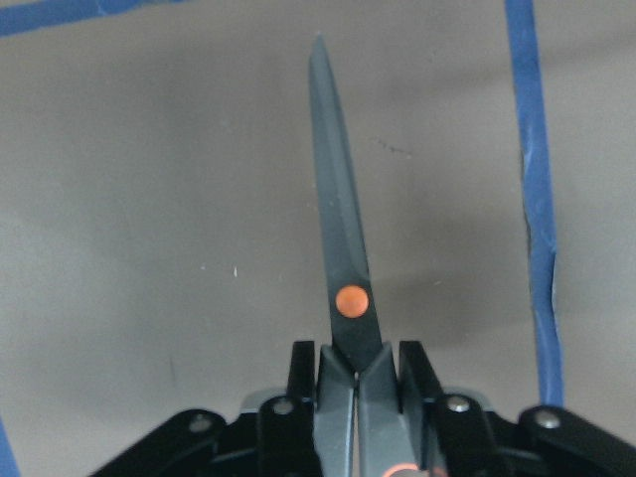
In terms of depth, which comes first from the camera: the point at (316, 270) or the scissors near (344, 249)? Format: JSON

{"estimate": "scissors near (344, 249)"}

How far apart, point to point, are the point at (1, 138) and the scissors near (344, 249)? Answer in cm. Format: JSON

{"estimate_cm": 14.6}

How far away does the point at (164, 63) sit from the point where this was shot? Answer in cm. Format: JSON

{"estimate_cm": 17.5}

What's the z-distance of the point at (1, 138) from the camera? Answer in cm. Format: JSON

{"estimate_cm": 18.2}

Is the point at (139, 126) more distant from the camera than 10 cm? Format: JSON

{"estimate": true}

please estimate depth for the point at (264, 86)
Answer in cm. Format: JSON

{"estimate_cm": 17.6}

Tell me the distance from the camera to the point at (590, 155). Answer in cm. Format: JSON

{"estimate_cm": 17.7}

